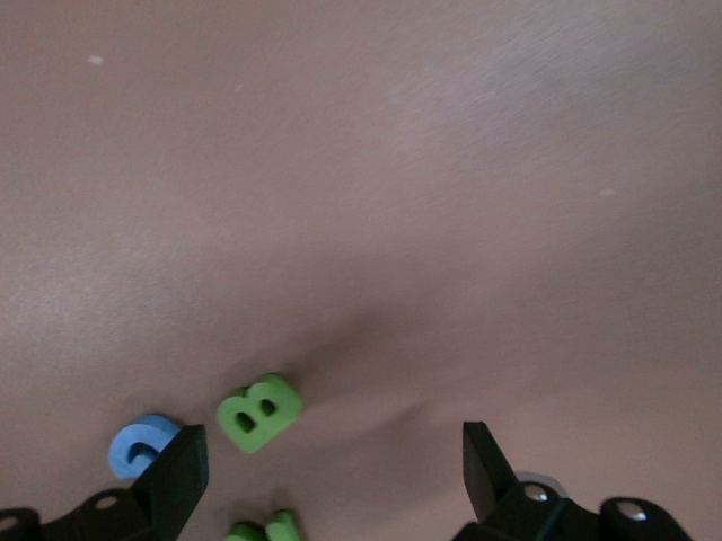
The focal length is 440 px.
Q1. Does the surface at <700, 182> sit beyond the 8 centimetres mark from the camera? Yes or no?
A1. yes

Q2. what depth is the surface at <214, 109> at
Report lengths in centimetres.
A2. 16.8 centimetres

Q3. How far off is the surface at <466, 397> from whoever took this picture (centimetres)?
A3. 18.3 centimetres

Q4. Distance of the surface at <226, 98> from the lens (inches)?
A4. 6.6 inches

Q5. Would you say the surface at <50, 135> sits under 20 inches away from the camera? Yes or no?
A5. yes

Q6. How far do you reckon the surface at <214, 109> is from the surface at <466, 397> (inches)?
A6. 6.1 inches

